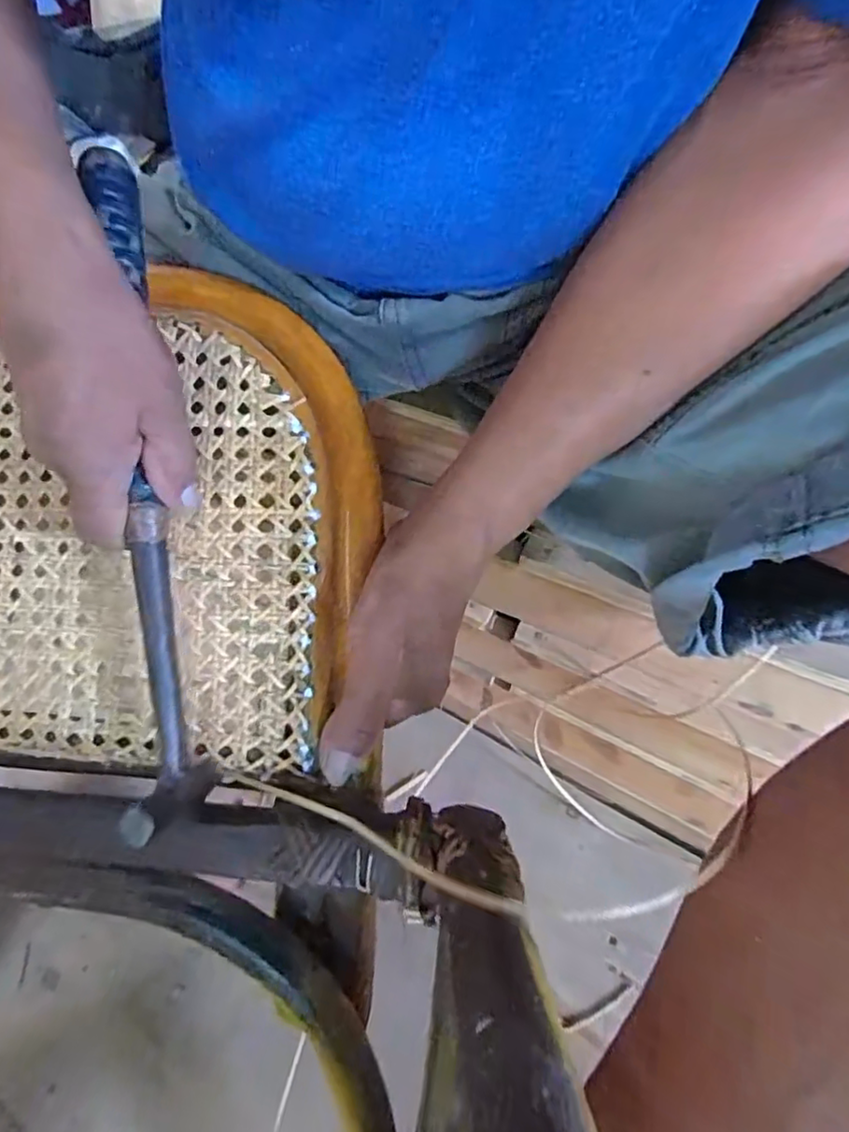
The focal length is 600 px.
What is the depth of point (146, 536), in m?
0.259
